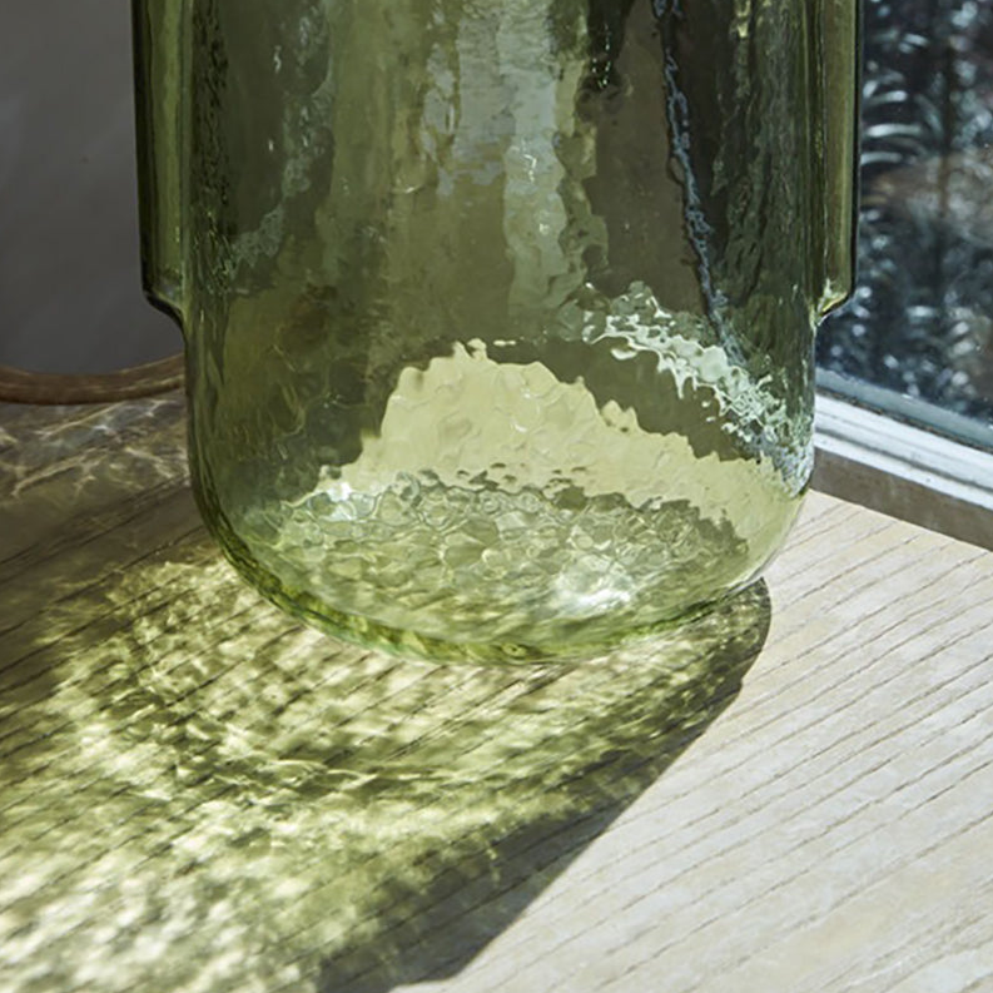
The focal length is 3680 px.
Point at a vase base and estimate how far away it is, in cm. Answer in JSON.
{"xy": [495, 570], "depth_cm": 91.8}
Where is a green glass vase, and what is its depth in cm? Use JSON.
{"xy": [492, 15], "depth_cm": 89.2}
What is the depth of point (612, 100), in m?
0.900
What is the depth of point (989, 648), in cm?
94.8
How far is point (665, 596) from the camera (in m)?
0.926
